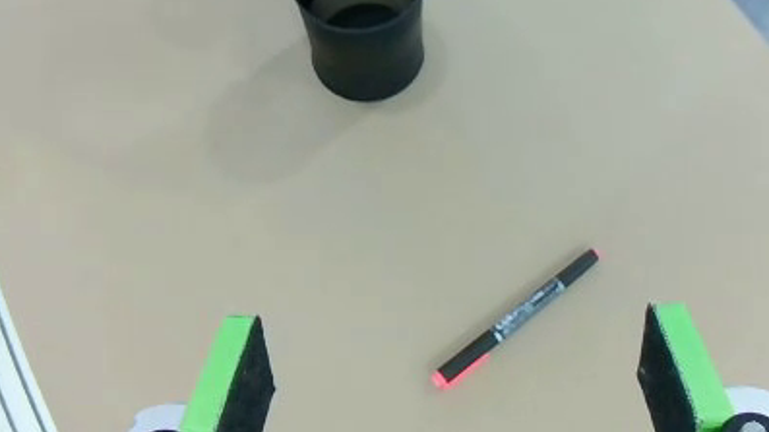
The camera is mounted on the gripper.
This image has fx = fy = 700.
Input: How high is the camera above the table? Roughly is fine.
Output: It's 448 millimetres up.
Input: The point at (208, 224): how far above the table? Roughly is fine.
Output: Its height is 0 millimetres.
